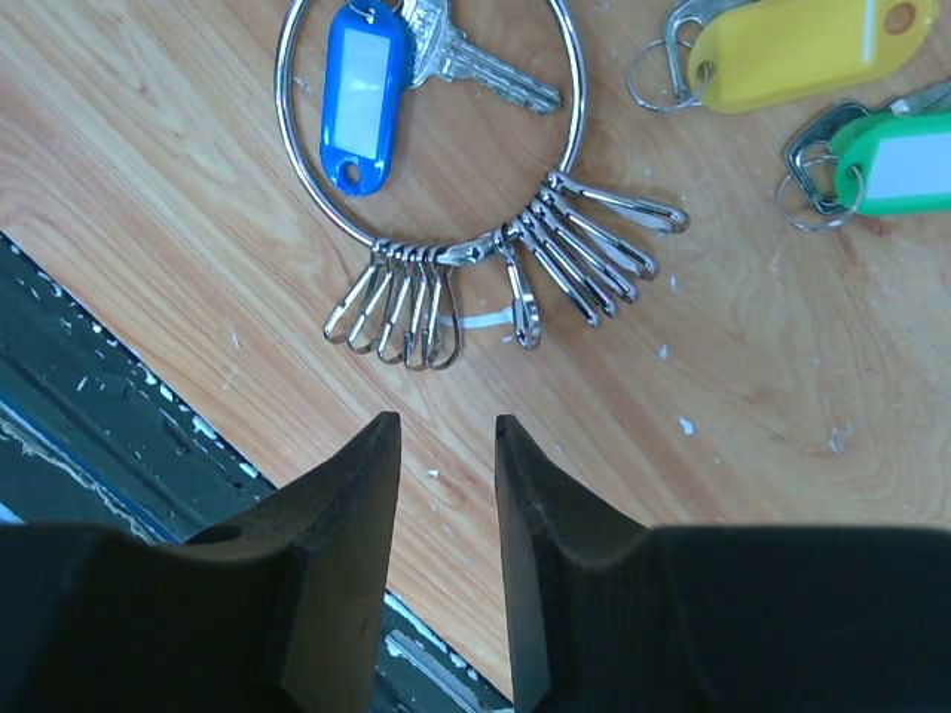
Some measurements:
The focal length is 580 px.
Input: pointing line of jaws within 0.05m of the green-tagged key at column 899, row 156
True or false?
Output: False
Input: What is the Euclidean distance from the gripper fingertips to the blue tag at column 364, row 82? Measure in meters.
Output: 0.09
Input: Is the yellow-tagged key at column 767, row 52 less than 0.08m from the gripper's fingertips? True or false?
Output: False
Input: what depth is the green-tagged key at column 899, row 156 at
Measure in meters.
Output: 0.13
